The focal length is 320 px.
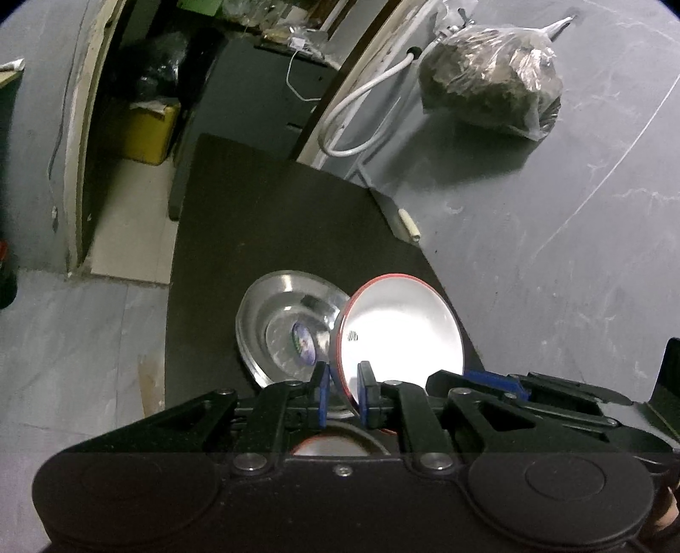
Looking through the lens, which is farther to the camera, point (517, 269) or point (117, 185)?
point (117, 185)

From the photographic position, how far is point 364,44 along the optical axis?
28.02 inches

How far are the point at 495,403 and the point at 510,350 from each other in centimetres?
45.6

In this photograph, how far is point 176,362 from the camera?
24.3 centimetres

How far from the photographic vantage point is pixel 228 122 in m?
1.061

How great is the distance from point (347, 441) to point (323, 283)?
7.50 inches

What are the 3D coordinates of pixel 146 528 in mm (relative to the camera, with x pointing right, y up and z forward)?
(-32, -38, 33)

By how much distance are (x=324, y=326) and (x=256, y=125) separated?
1.076 m

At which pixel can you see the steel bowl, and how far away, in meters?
[276, 315], 0.323 meters

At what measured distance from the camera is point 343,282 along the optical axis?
1.470 ft

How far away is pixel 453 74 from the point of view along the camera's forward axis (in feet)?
1.441

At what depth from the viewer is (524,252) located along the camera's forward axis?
47.7cm

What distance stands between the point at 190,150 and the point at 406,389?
4.396 ft

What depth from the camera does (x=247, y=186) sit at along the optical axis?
47.8 centimetres

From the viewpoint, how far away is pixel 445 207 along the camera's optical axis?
0.635 m

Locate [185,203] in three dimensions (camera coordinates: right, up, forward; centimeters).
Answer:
(-20.8, 11.6, 37.5)

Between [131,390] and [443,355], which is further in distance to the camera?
[131,390]

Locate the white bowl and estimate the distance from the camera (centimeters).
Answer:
(404, 323), 19.0 centimeters

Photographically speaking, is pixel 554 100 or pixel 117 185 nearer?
pixel 554 100
